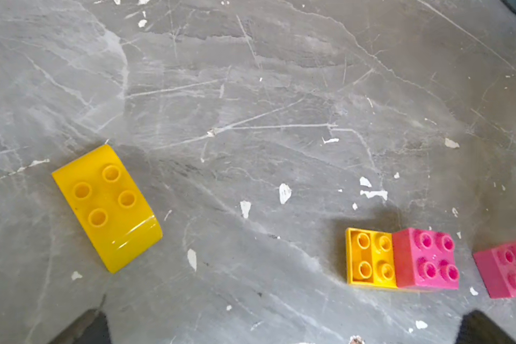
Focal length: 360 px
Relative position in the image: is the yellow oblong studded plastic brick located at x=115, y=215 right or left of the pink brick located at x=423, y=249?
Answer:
Left.
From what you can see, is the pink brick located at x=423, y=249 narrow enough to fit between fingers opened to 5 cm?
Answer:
Yes.
